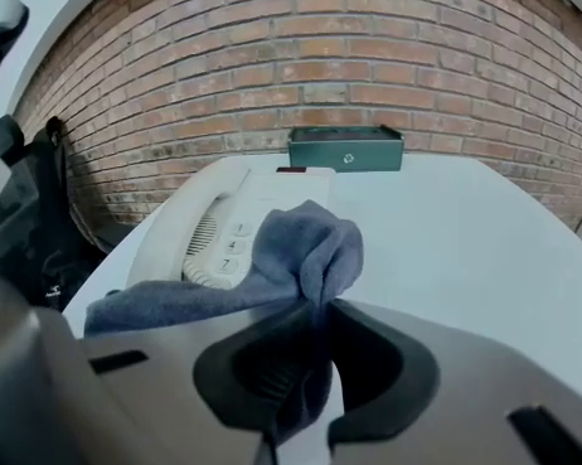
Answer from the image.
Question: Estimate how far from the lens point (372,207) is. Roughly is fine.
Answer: 28 centimeters

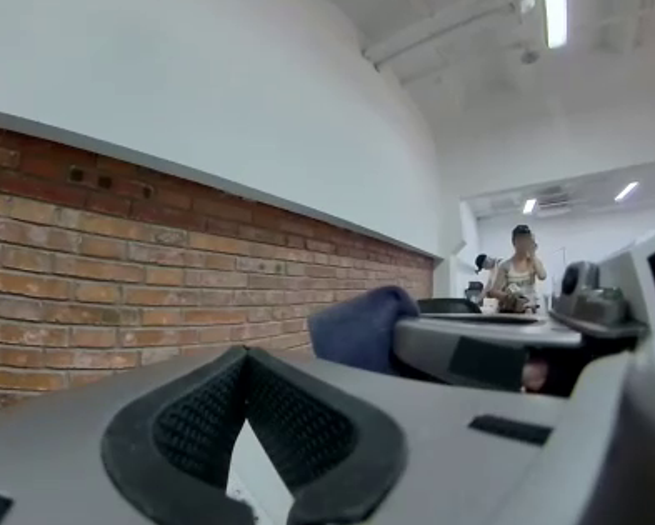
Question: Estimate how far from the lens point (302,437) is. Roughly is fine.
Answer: 8 centimeters

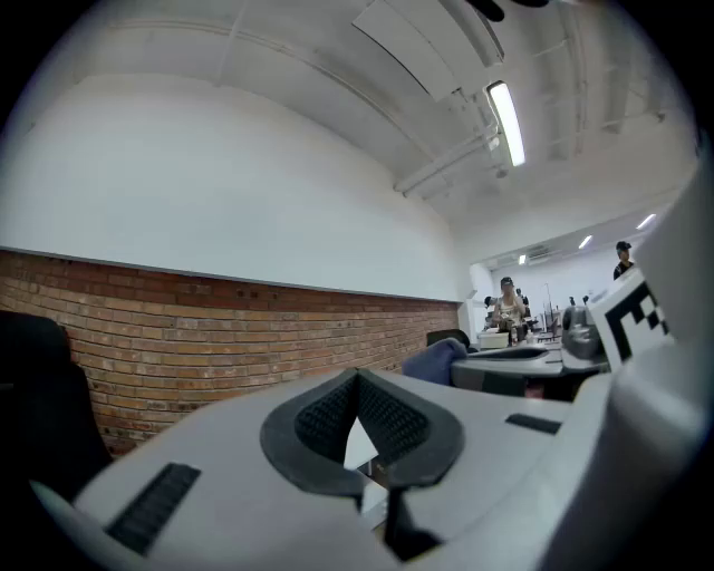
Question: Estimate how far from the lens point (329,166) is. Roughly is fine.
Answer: 126 centimeters

